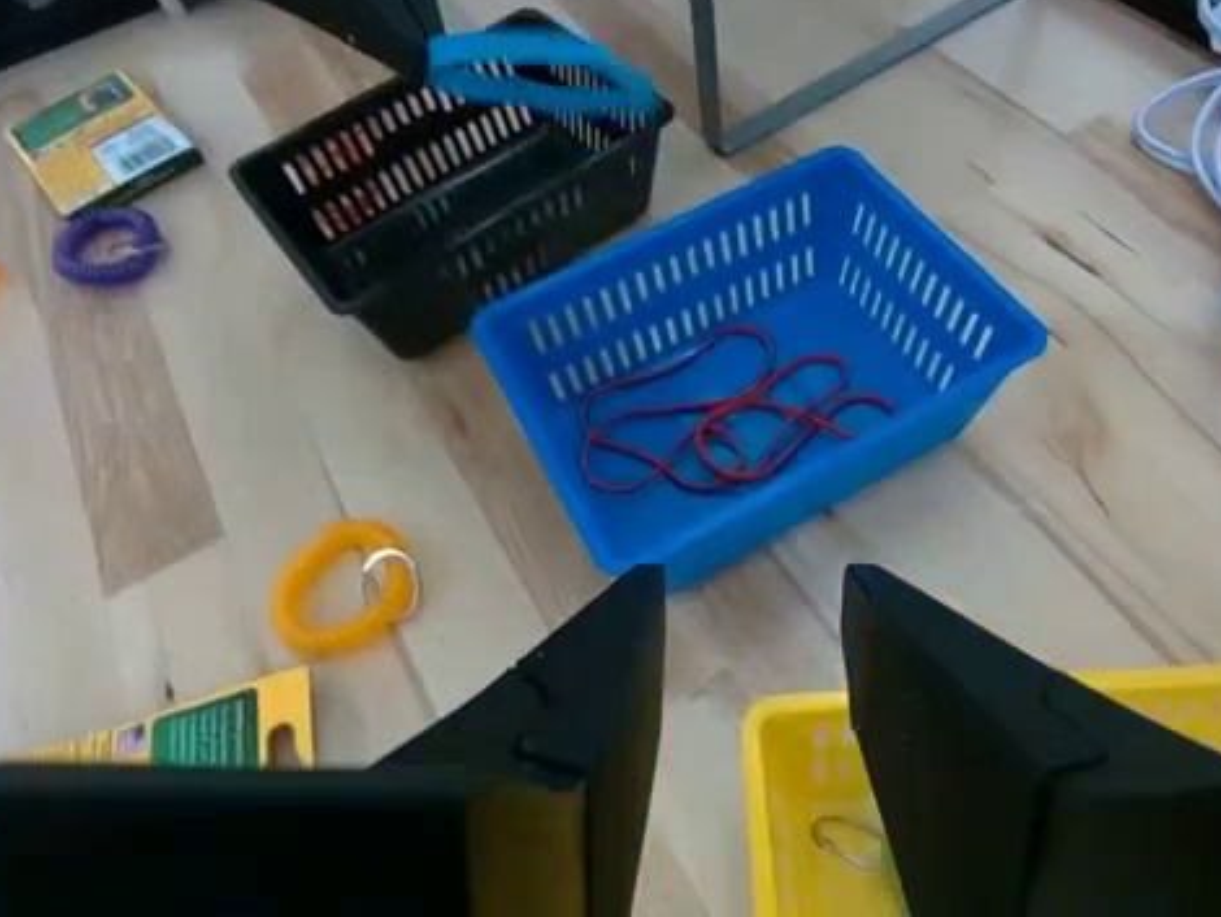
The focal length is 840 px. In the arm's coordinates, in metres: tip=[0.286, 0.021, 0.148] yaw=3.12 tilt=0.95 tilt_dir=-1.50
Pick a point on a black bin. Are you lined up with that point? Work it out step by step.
Black bin: at (453, 162)
Going straight down, the gripper lands at: (775, 781)
Offset right in the picture ≈ -0.134 m
Offset up in the picture ≈ 0.290 m
Picture right, in the arm's axes = (cos(yaw), sin(yaw)) = (cos(3.12), sin(3.12)) = (-1.000, 0.022)
Picture up, in the arm's axes = (-sin(yaw), cos(yaw)) = (-0.022, -1.000)
Move = offset right × picture right + offset up × picture up = -0.134 × (-1.000, 0.022) + 0.290 × (-0.022, -1.000) = (0.128, -0.293) m
Target = tip + move = (0.286, 0.021) + (0.128, -0.293) = (0.414, -0.272) m
Length of the move = √(0.128² + (-0.293)²) = 0.320 m
Lined up (within 0.02 m)? 0.320 ≥ 0.02, so no
